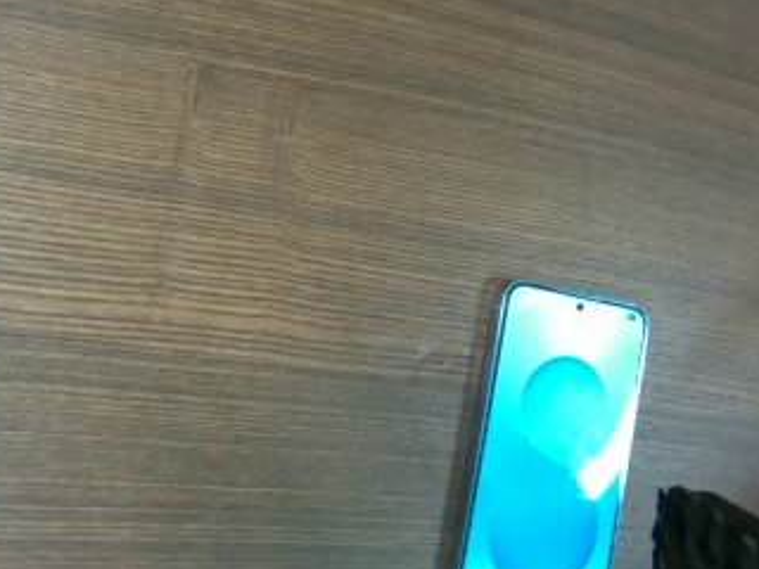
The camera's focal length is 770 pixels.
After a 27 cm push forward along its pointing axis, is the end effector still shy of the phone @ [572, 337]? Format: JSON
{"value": false}
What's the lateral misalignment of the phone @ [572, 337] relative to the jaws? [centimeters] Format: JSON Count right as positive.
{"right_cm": 11}
